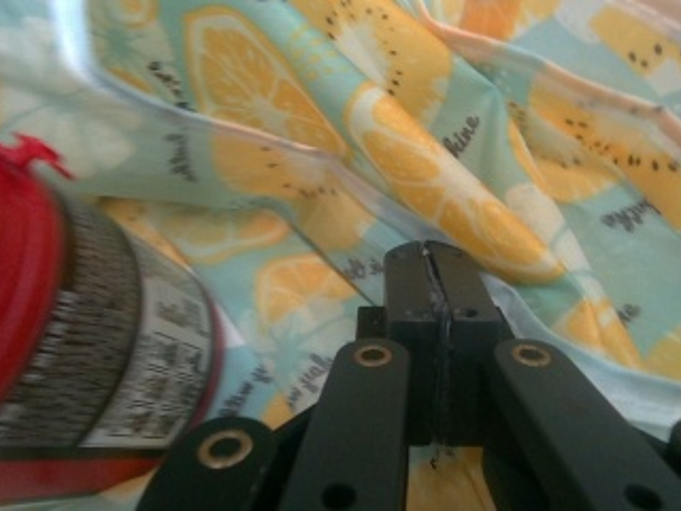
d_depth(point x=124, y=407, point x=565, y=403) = 3.3 cm
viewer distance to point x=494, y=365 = 6.8 cm
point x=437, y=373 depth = 7.8 cm
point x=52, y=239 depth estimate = 7.7 cm
